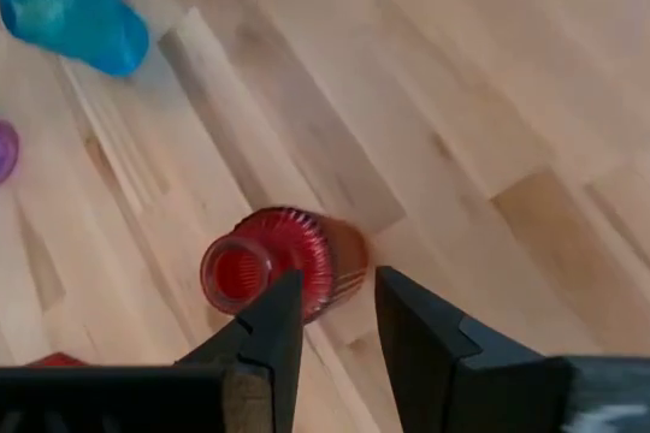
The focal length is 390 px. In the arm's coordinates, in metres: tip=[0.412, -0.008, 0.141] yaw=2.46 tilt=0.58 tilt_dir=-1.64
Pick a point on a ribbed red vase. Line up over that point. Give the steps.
Ribbed red vase: pixel (283, 239)
Spot straight below the gripper: (401, 270)
Error right in the image ≈ -0.039 m
Error up in the image ≈ 0.015 m
Image right, in the arm's axes = (cos(yaw), sin(yaw)) = (cos(2.46), sin(2.46)) = (-0.777, 0.630)
Image up, in the arm's axes = (-sin(yaw), cos(yaw)) = (-0.630, -0.777)
Move = error right × image right + error up × image up = -0.039 × (-0.777, 0.630) + 0.015 × (-0.630, -0.777) = (0.021, -0.036) m
Target = tip + move = (0.412, -0.008) + (0.021, -0.036) = (0.433, -0.044) m
Distance to move = √(0.021² + (-0.036)²) = 0.042 m
Already lined up (within 0.02 m)? 0.042 ≥ 0.02, so no
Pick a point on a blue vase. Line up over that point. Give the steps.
Blue vase: pixel (93, 30)
Spot straight below the gripper: (401, 270)
Error right in the image ≈ -0.202 m
Error up in the image ≈ 0.167 m
Image right, in the arm's axes = (cos(yaw), sin(yaw)) = (cos(2.46), sin(2.46)) = (-0.777, 0.630)
Image up, in the arm's axes = (-sin(yaw), cos(yaw)) = (-0.630, -0.777)
Move = error right × image right + error up × image up = -0.202 × (-0.777, 0.630) + 0.167 × (-0.630, -0.777) = (0.052, -0.257) m
Target = tip + move = (0.412, -0.008) + (0.052, -0.257) = (0.464, -0.265) m
Distance to move = √(0.052² + (-0.257)²) = 0.262 m
Already lined up (within 0.02 m)? 0.262 ≥ 0.02, so no
